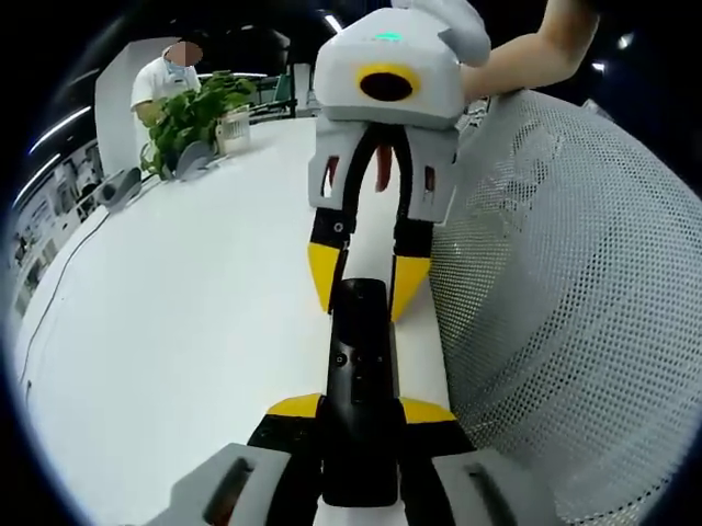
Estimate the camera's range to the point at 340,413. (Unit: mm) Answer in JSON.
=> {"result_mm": 104}
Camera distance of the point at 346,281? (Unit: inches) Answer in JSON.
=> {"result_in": 7.0}
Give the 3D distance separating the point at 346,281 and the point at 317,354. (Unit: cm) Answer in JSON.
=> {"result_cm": 6.1}
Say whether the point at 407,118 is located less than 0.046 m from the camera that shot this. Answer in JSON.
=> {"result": false}
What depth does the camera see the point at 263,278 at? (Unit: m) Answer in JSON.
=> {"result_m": 0.192}
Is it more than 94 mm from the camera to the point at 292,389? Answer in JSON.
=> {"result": true}
